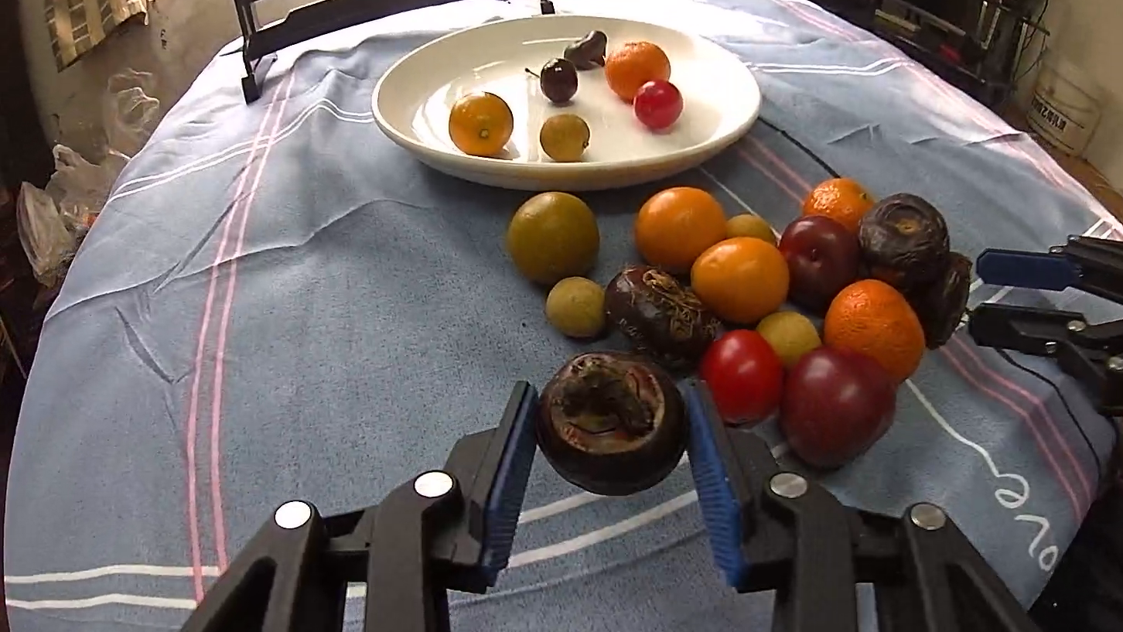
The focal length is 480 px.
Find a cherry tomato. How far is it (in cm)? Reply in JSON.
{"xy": [660, 104], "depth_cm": 27.2}
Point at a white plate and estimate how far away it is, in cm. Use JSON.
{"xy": [488, 58], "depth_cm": 35.1}
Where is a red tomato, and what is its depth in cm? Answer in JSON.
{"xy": [741, 369], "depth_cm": 14.5}
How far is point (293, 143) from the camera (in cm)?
27.6
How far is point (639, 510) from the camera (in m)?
0.137
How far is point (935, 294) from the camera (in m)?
0.165
